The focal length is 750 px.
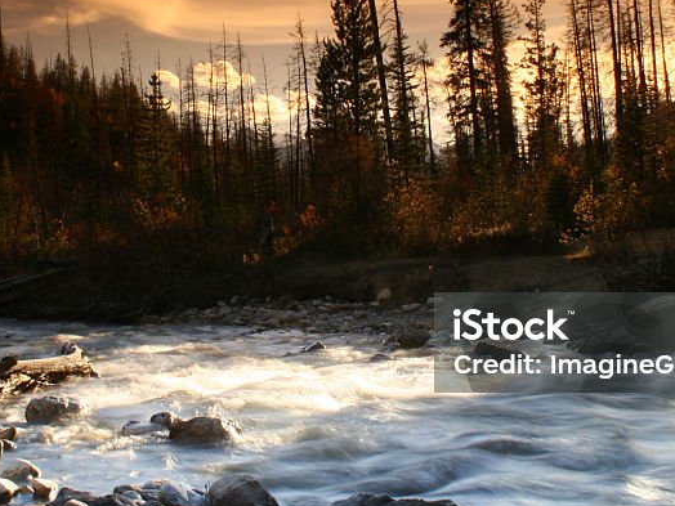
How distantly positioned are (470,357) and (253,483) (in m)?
6.06

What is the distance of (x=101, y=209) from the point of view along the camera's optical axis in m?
42.9

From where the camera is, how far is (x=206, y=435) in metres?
6.53

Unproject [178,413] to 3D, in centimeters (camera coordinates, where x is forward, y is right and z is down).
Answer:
(771, -163, 164)

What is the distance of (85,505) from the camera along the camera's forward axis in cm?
443

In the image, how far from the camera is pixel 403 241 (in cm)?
1803

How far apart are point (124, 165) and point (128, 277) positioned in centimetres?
5200

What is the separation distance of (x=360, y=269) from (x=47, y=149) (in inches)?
2342

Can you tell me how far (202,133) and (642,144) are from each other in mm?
52766

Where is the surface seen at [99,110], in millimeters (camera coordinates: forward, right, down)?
(76010, -24555, -14754)

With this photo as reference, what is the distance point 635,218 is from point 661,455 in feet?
32.1

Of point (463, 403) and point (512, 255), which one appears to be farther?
point (512, 255)

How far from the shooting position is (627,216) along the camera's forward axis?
15.0 metres

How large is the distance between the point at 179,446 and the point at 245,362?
467 centimetres

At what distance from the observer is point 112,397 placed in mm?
8562

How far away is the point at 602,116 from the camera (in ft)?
136

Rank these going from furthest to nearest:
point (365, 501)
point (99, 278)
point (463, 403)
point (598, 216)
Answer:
point (99, 278)
point (598, 216)
point (463, 403)
point (365, 501)

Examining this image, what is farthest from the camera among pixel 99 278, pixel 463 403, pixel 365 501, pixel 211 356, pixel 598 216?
pixel 99 278

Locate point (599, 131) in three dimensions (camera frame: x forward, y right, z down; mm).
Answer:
(39279, 13511, -6291)

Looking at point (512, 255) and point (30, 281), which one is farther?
point (30, 281)

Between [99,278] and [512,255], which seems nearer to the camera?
[512,255]

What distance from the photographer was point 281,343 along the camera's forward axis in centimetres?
1286

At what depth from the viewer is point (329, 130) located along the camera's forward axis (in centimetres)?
2784
